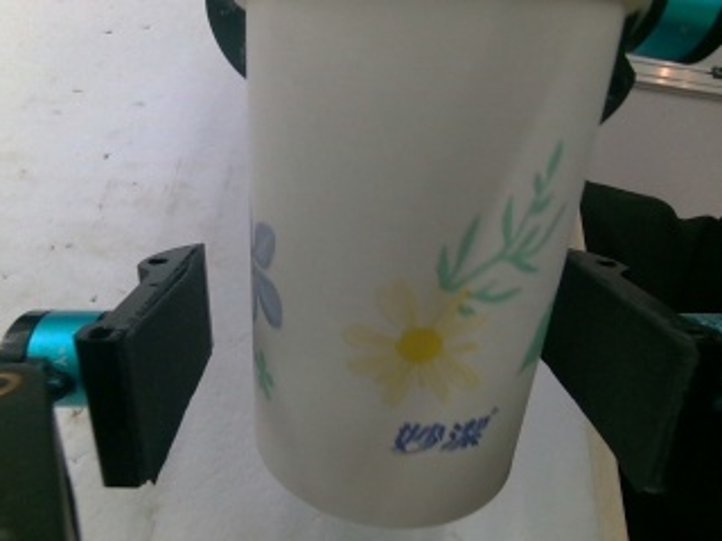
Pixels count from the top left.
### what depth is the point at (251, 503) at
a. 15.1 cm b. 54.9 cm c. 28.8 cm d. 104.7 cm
a.

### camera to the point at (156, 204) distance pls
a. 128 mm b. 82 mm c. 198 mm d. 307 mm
c.

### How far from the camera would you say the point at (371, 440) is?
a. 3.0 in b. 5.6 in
a.

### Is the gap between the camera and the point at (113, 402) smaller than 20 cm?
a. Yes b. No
a.

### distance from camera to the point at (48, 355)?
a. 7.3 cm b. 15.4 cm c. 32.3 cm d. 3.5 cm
a.

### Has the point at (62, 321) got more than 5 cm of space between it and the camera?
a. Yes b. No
a.

